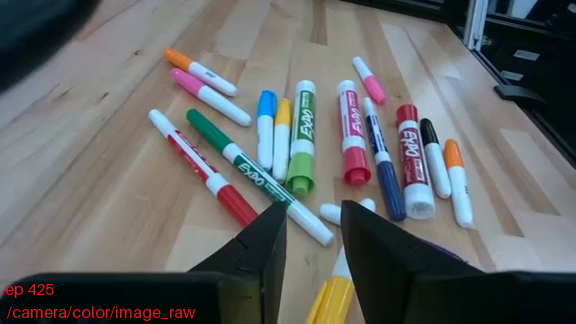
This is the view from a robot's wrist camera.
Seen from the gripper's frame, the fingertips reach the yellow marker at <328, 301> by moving 0.8 cm to the right, 4.8 cm down and 0.6 cm forward.
